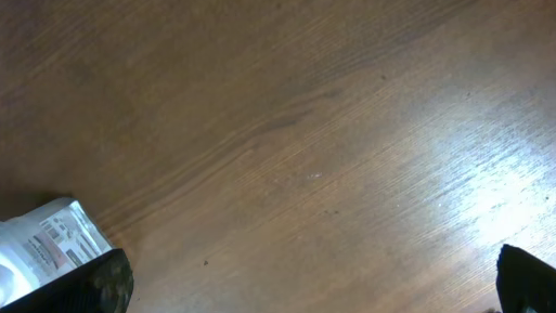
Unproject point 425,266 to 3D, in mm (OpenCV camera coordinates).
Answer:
(164, 123, 385)

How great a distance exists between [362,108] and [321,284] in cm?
19.9

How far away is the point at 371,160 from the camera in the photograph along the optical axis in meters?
0.356

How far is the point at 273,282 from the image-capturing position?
395 millimetres

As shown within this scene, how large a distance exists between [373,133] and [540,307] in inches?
11.20

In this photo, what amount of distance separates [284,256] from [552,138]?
12.10 inches

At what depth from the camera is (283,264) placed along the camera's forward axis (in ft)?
1.277

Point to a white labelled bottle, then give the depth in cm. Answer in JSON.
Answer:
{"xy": [23, 256], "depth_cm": 28.7}

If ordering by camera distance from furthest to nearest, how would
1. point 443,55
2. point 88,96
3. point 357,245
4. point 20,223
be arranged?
point 357,245
point 88,96
point 443,55
point 20,223

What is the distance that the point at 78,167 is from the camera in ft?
1.212

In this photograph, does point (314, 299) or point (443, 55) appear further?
point (314, 299)

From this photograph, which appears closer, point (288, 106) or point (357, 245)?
point (288, 106)

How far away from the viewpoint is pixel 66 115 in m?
0.356

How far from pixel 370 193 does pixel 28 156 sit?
0.349 meters

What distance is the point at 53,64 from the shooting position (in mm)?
345

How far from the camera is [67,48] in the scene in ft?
1.117

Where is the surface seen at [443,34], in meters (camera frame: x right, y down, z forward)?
(0.160, -0.118, 0.322)

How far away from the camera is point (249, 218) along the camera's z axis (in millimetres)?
377
